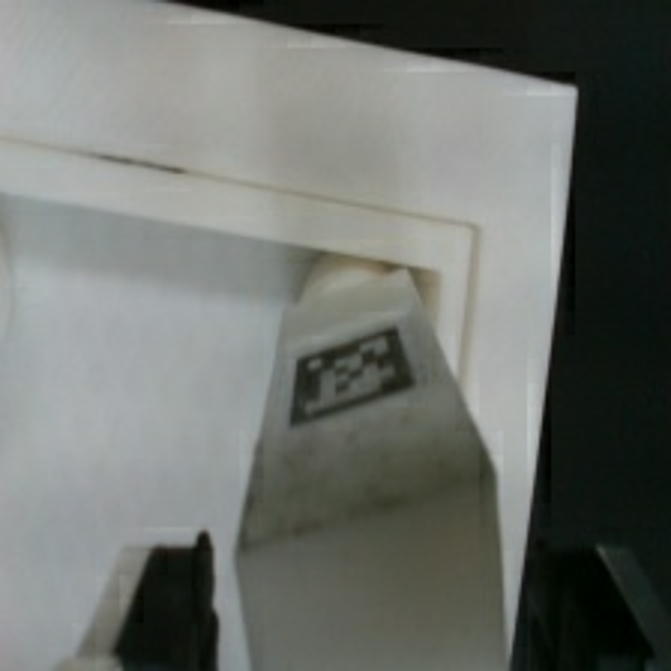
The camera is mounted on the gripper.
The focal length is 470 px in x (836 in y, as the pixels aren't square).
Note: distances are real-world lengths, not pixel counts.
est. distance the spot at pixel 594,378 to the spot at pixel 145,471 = 14.2 cm
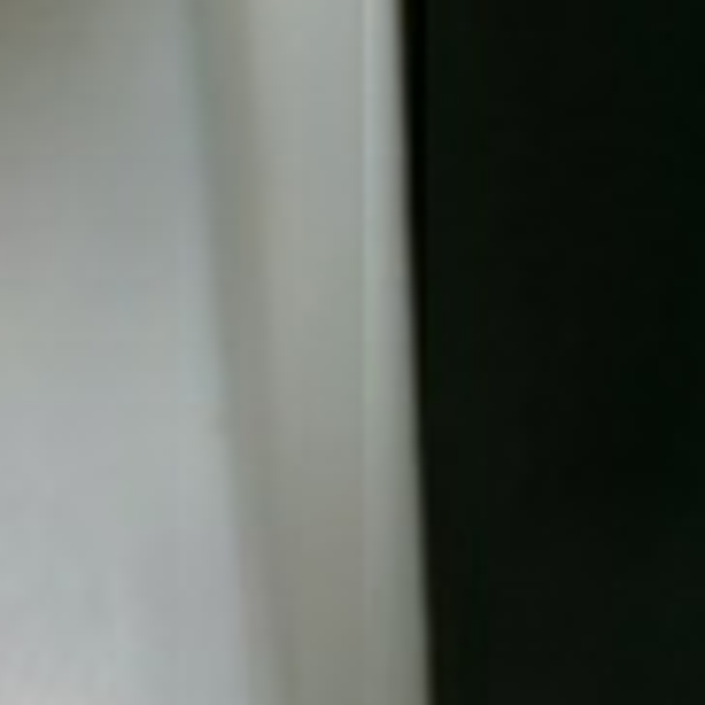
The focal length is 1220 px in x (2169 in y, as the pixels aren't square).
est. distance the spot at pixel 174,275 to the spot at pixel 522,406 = 2.5 cm
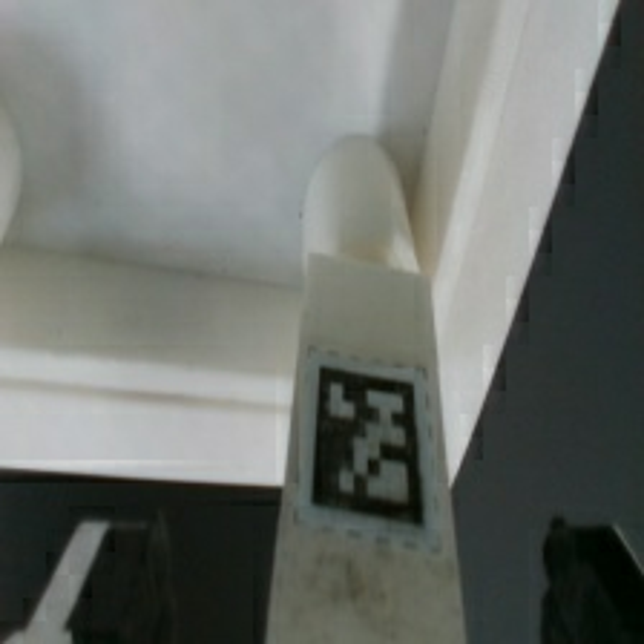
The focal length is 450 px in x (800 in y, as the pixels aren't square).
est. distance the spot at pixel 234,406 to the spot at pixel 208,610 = 11.8 cm
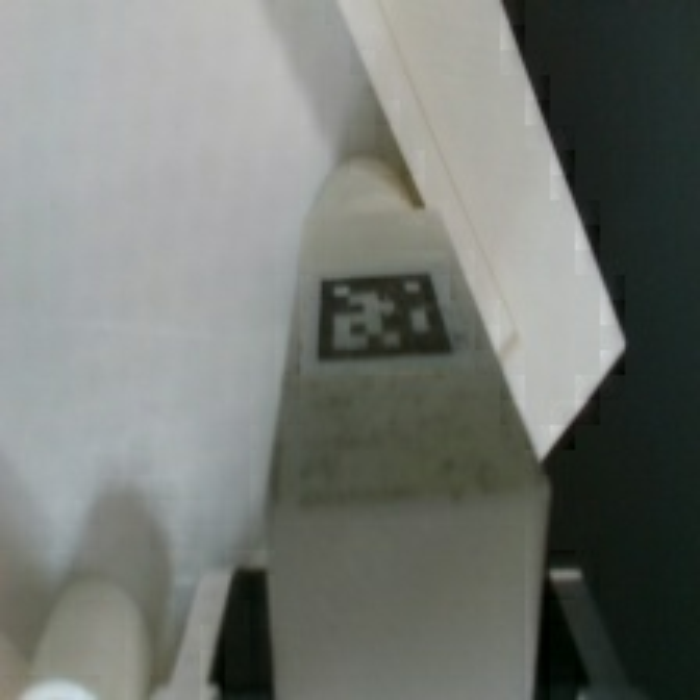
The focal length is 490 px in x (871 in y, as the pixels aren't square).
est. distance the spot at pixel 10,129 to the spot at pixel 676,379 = 20.0 cm
